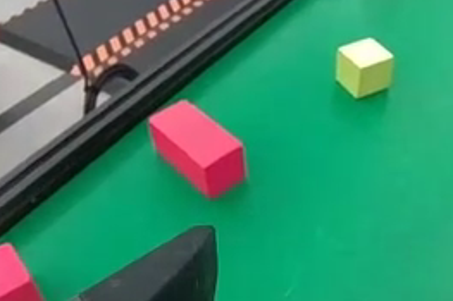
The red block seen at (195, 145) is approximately 0.040 m in width.
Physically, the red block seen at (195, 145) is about 0.070 m in length.
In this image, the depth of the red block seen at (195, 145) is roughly 0.345 m.
